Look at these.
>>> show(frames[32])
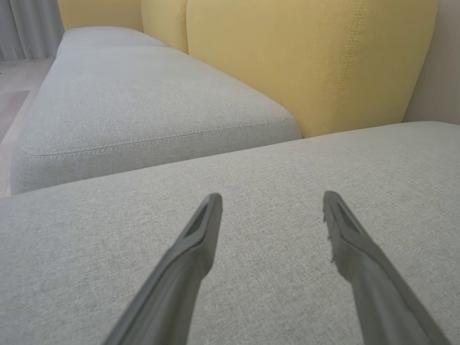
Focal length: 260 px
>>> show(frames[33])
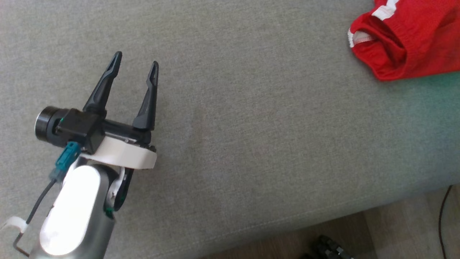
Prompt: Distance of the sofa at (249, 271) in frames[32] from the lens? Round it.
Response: Approx. 17 cm.

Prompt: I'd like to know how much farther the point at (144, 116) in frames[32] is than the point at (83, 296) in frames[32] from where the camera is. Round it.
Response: Approx. 34 cm.

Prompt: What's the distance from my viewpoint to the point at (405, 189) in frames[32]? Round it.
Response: Approx. 24 cm.

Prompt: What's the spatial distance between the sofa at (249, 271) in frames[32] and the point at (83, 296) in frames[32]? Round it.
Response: Approx. 10 cm.

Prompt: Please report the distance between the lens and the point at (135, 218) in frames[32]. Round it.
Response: Approx. 23 cm.

